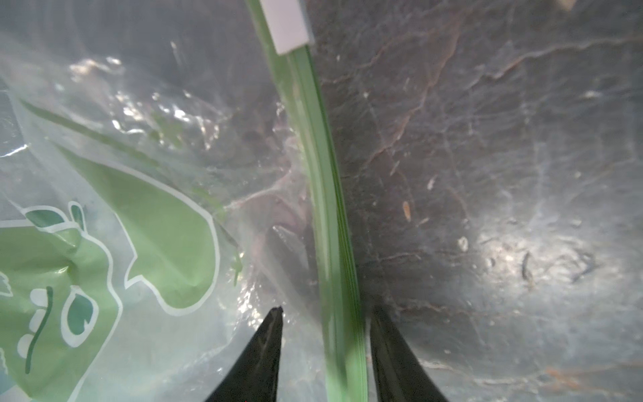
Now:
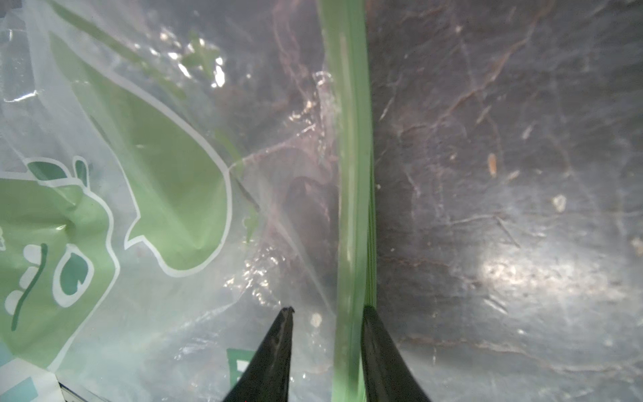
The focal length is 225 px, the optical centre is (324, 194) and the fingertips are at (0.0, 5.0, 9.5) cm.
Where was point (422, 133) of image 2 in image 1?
[347, 183]
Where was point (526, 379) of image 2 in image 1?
[455, 390]
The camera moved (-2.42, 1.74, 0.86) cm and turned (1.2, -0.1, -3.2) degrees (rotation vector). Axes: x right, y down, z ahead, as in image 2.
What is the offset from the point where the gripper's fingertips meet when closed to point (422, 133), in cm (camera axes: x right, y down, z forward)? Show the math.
Match in image 1: (347, 183)
Lens distortion: small
Without the rotation = (347, 183) rotated by (-1.2, 0.1, 3.2) degrees = (348, 189)
Shift in x = 348 − 422 = -74 px
Pixels from centre = 348 − 324 = 24 px
Depth = (focal length × move right − pixels from centre × move ahead) ÷ shift = (225 × (-2.42) − 24 × 0.86) ÷ (-74) = (-544.5 − 20.64) ÷ (-74) = -565.14 ÷ (-74) = 7.6 cm
Right of the camera ≈ 3.3 cm
Down from the camera ≈ -1.9 cm
Offset = (right, down, depth) − fingertips = (3.3, -1.9, 7.6) − (0.0, 5.0, 9.5) = (3.3, -6.9, -1.9) cm
Between the fingers? no
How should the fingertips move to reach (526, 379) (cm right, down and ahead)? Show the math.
Match in image 1: (455, 390)
Lens distortion: small
Without the rotation = (455, 390) rotated by (-1.2, 0.1, 3.2) degrees = (447, 406)
Shift in x = 447 − 526 = -79 px
Pixels from centre = 447 − 324 = 123 px
Depth = (focal length × move right − pixels from centre × move ahead) ÷ shift = (225 × (-2.42) − 123 × 0.86) ÷ (-79) = (-544.5 − 105.78) ÷ (-79) = -650.28 ÷ (-79) = 8.2 cm
Right of the camera ≈ 7.4 cm
Down from the camera ≈ 6.3 cm
Offset = (right, down, depth) − fingertips = (7.4, 6.3, 8.2) − (0.0, 5.0, 9.5) = (7.4, 1.3, -1.3) cm
Between the fingers? no
